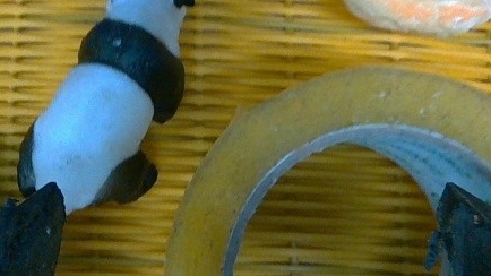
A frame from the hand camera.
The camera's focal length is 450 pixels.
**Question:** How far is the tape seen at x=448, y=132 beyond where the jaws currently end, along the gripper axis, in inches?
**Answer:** 0.7 in

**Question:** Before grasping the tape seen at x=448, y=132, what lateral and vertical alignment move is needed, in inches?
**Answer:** 2.0 in right and 0.3 in up

